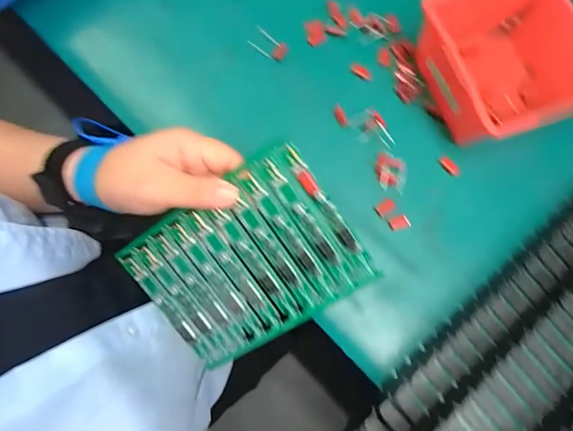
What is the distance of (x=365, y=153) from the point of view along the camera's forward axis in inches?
12.70

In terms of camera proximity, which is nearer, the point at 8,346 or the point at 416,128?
the point at 8,346

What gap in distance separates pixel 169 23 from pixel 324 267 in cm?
28.7

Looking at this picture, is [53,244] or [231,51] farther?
[231,51]

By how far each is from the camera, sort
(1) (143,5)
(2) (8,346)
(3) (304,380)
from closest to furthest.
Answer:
(2) (8,346)
(1) (143,5)
(3) (304,380)

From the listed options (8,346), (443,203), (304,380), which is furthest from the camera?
(304,380)

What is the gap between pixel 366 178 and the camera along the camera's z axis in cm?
32.1

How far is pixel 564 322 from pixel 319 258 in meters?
0.210

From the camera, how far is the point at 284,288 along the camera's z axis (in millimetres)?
276

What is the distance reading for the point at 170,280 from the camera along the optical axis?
0.946 ft

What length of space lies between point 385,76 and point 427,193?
0.369 ft

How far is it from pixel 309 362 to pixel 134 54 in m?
0.787

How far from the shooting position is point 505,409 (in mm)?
292

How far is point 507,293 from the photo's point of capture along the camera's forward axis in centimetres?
30.7

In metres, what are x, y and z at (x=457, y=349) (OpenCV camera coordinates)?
(0.136, 0.106, 0.295)

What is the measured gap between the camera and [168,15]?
36.6 cm

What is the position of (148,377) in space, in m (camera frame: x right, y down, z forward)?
(-0.093, 0.109, 0.252)

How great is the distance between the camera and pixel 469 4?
295mm

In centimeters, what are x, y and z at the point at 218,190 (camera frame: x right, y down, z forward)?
(-4.7, -1.7, 25.4)

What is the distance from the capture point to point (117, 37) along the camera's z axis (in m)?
0.362

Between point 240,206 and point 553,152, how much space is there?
0.284m

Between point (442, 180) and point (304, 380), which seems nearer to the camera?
point (442, 180)

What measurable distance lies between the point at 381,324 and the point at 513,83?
252mm
